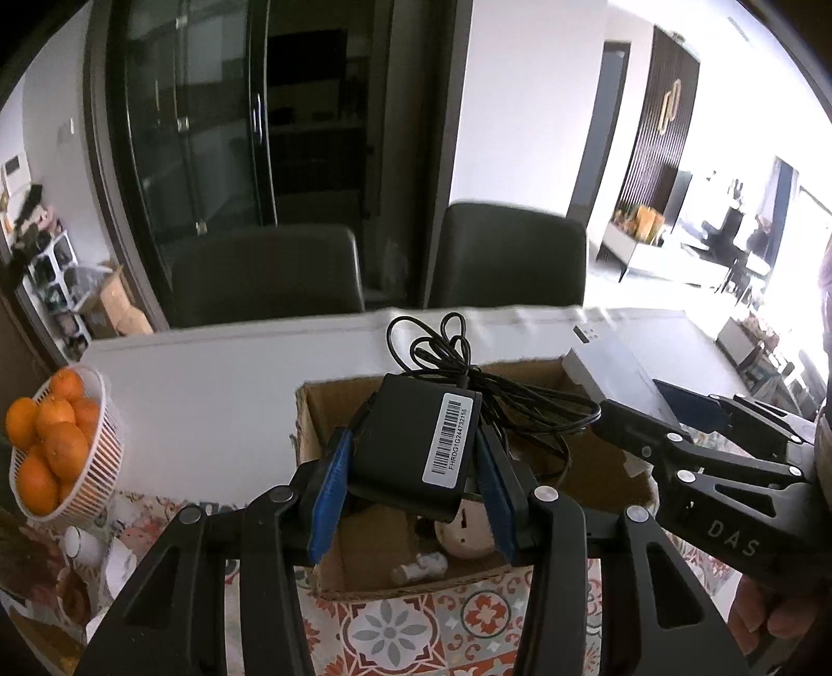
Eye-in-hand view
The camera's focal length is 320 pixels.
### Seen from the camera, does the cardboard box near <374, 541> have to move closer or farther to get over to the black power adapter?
Closer.

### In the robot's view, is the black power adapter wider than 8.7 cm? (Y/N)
N.

